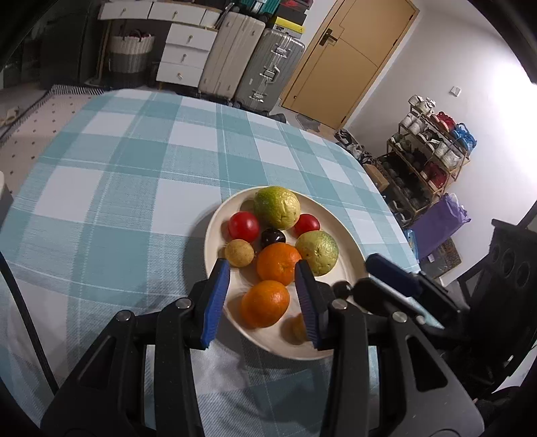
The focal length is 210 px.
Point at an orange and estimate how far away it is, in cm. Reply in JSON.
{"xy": [265, 302], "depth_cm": 15.3}
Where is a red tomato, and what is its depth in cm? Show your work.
Position in the image: (243, 225)
Endpoints: (228, 222), (259, 229)
Size in pixels = √((259 - 228)² + (229 - 222)²) = 32 px
True size ≈ 3.4 cm
Distance = focal length × true size / size in pixels = 210 × 3.4 / 32 = 22.3 cm
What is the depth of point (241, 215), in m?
0.218
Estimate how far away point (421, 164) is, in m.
1.437
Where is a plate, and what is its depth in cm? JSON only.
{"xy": [277, 339], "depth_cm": 16.3}
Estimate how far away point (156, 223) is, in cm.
20.3
